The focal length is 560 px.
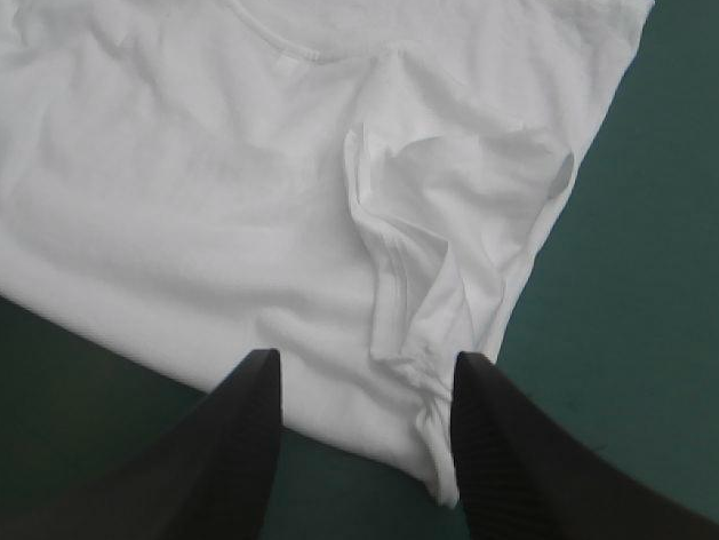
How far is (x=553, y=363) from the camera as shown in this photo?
0.292 meters

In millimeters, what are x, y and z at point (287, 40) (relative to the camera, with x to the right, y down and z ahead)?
(-49, -157, 380)

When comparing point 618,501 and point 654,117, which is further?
point 654,117

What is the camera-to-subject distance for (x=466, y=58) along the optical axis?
36.0 centimetres

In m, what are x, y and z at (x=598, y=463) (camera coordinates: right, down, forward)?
(0.033, 0.027, 0.080)

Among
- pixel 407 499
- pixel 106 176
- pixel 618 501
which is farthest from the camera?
pixel 106 176

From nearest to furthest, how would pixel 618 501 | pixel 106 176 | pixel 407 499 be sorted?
pixel 618 501
pixel 407 499
pixel 106 176

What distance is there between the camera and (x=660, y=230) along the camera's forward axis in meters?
0.311

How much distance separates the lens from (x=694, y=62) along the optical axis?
345 mm

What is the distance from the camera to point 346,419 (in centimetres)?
28.9

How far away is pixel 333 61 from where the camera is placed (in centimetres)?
37.0

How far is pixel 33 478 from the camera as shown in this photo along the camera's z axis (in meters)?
0.297

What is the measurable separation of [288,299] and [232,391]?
218mm

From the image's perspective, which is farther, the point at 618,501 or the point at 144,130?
the point at 144,130

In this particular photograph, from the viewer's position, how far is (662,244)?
30.8 centimetres

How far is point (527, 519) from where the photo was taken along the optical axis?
0.075 metres

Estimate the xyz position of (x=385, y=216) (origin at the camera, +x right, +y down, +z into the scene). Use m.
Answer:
(0.015, -0.031, 0.327)

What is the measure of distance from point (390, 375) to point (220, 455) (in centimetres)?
22.0

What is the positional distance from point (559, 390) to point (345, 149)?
179 mm

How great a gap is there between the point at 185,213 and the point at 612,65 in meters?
0.279

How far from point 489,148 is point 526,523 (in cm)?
28.8

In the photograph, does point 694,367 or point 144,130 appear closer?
point 694,367

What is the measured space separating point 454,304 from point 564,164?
10.8cm
